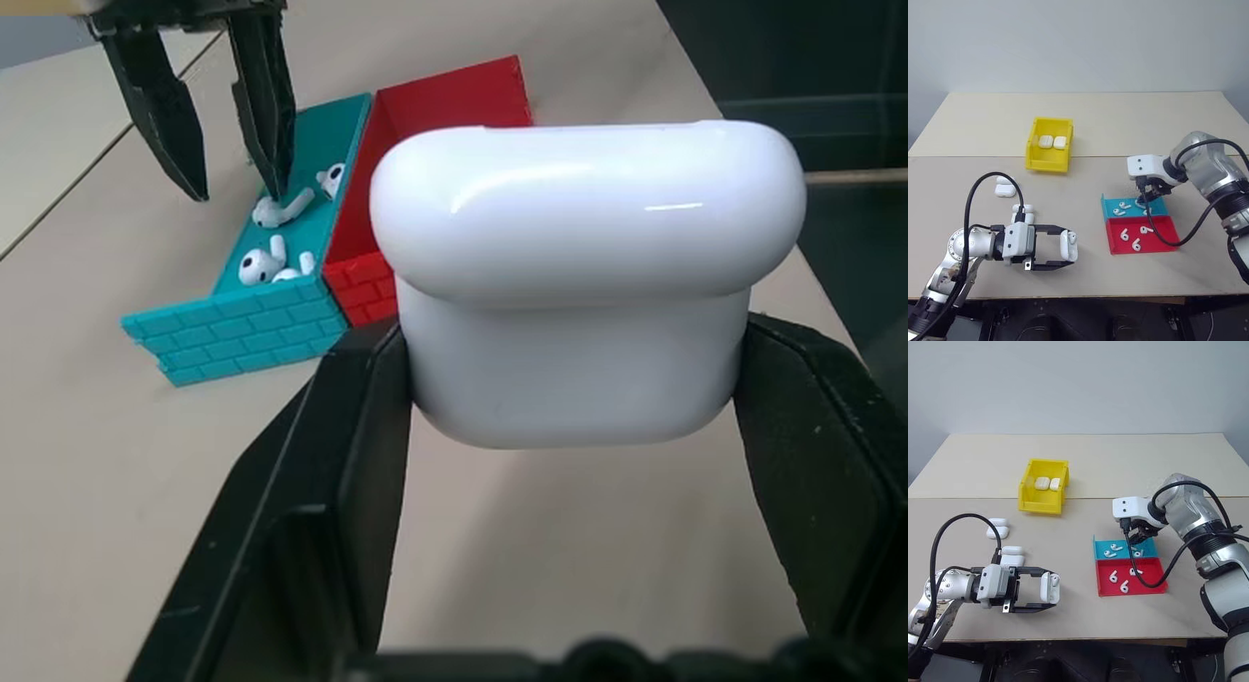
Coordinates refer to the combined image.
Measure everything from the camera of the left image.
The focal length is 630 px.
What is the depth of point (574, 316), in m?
0.083
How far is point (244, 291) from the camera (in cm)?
20.4
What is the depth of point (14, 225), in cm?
37.1
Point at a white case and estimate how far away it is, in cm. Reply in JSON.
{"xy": [588, 289], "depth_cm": 7.3}
